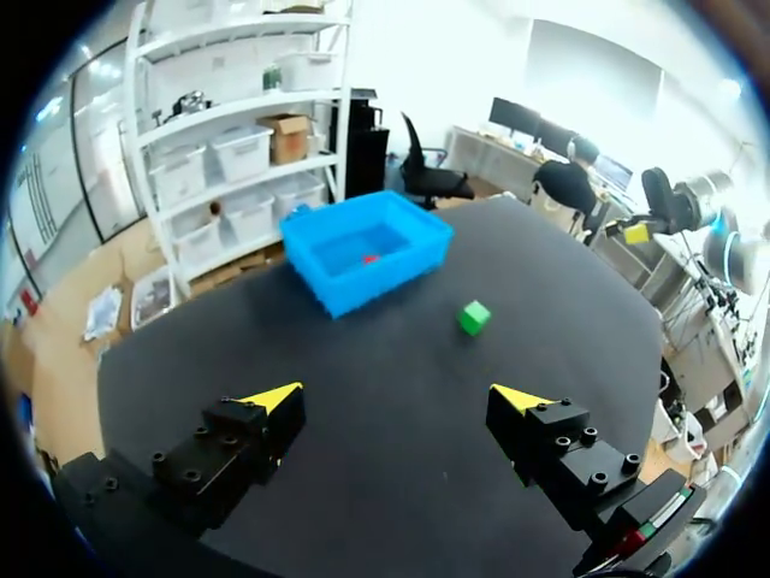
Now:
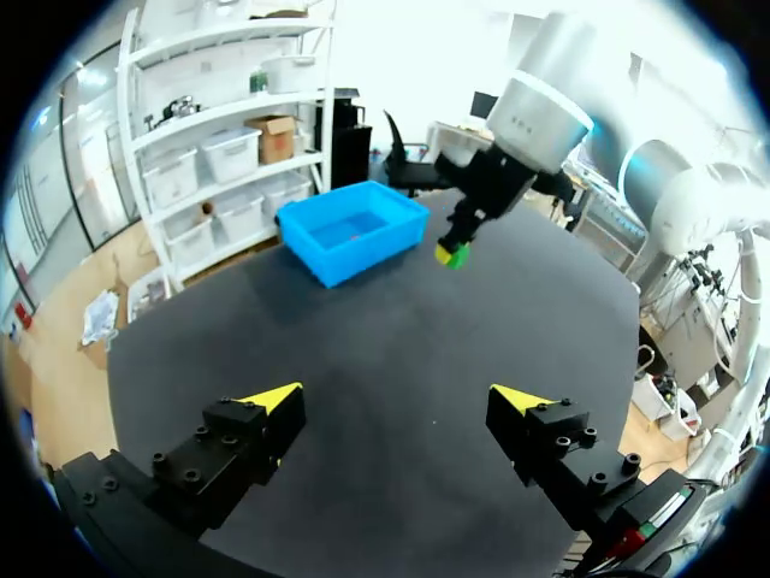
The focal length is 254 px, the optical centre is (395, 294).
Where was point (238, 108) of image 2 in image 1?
[250, 106]
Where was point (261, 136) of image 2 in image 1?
[273, 135]
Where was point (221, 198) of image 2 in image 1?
[231, 197]
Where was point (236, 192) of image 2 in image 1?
[246, 192]
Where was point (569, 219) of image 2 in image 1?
[587, 233]
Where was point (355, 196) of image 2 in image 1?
[370, 208]
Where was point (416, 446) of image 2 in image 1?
[427, 507]
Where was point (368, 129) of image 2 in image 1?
[385, 132]
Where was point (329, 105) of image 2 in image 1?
[345, 105]
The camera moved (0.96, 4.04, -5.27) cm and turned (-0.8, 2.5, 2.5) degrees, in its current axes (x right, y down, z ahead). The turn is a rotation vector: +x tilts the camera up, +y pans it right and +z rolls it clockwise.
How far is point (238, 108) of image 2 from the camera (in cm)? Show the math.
Same point in image 1: (250, 106)
Lens distortion: too large to triangulate
Depth by eye ≈ 82.9 cm
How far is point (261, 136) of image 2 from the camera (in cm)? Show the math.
Same point in image 1: (273, 135)
Lens distortion: too large to triangulate
Depth by eye ≈ 104.2 cm
